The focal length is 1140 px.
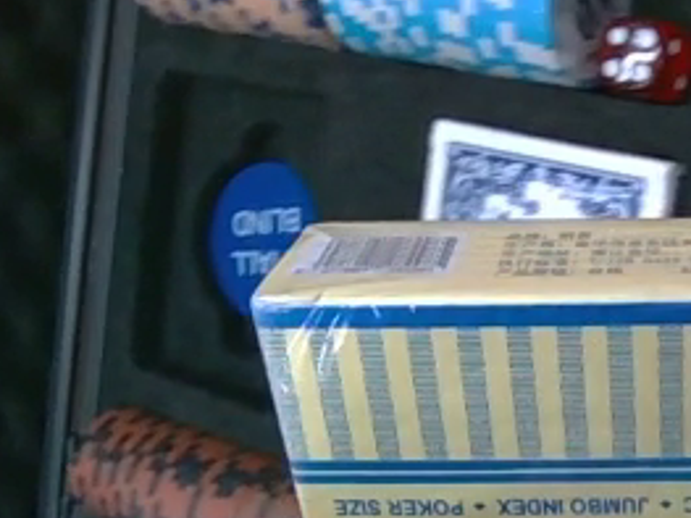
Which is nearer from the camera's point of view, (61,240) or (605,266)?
(605,266)

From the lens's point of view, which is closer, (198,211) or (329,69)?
(329,69)

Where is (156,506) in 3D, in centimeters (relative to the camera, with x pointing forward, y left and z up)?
(34.5, 5.2, -7.1)

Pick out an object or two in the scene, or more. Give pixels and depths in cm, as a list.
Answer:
- blue button (253, 227): 36.7 cm

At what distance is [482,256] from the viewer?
12.2cm

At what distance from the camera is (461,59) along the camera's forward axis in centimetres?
28.7

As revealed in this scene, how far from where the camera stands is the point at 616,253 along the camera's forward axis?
11.8cm

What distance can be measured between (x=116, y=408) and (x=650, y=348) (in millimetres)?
287

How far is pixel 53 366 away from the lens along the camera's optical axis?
0.401m

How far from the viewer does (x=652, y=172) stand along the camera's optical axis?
0.832ft

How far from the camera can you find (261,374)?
360mm

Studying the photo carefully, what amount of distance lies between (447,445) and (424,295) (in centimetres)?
1.8

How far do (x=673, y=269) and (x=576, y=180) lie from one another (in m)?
0.157

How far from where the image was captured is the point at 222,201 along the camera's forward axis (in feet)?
1.233

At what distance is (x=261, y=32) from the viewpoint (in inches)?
13.07

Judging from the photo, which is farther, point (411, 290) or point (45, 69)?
point (45, 69)

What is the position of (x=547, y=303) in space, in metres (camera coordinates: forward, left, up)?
(0.112, -0.020, -0.004)

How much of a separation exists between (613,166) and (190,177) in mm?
158
